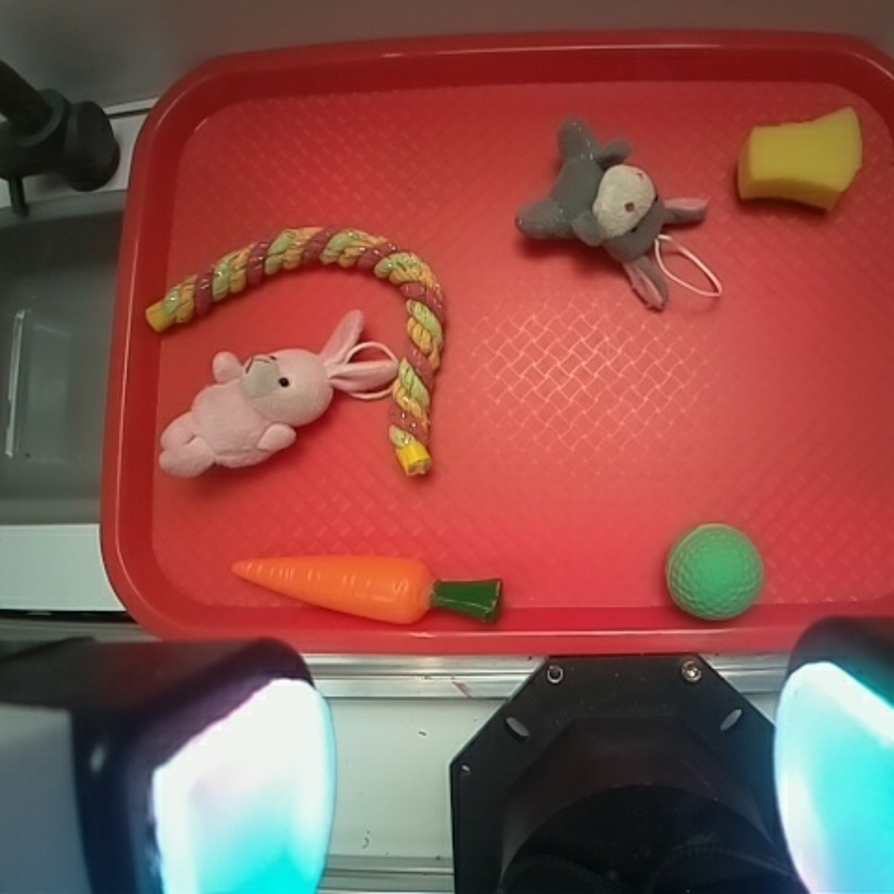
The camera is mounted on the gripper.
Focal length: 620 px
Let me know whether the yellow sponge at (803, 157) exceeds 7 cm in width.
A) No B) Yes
A)
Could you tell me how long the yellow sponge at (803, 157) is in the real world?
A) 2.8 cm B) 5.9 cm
B)
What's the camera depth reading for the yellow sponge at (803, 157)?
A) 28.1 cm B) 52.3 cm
A)
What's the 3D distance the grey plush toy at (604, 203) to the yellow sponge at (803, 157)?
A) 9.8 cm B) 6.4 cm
A)
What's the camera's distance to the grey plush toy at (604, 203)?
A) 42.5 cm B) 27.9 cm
B)
